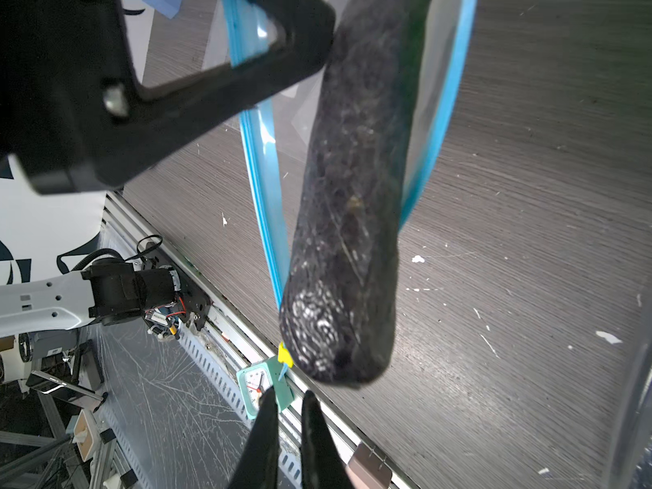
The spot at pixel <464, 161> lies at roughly 26 cm from the camera.
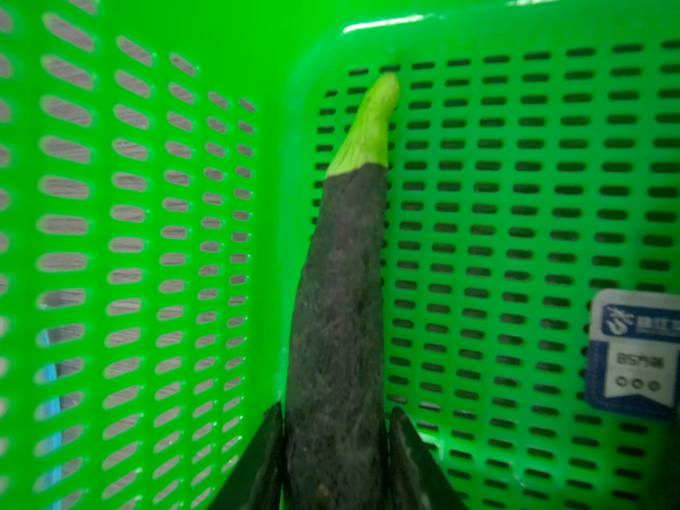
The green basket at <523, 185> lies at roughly 10 cm from the camera.
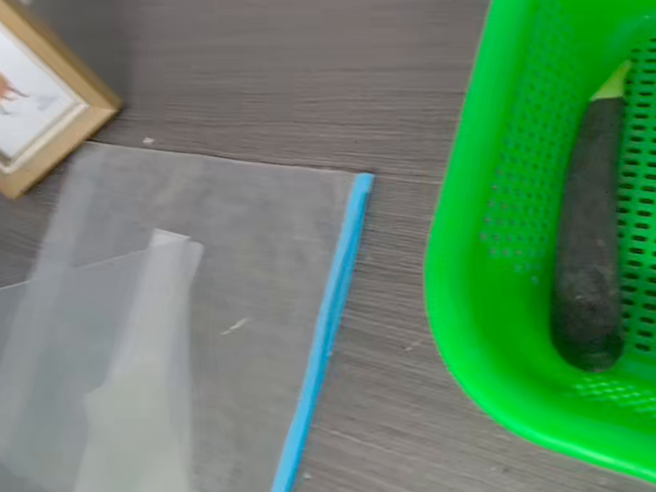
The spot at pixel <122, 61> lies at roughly 56 cm from the camera.
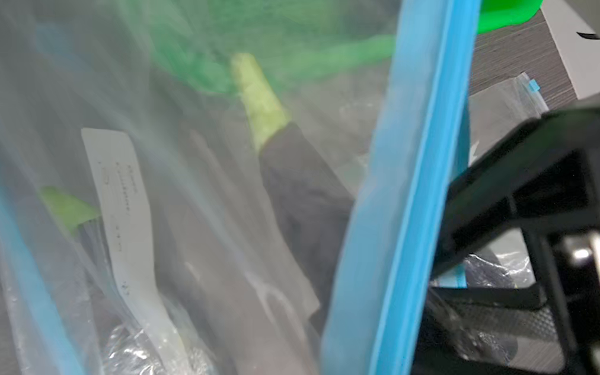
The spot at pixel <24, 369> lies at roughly 27 cm from the camera.
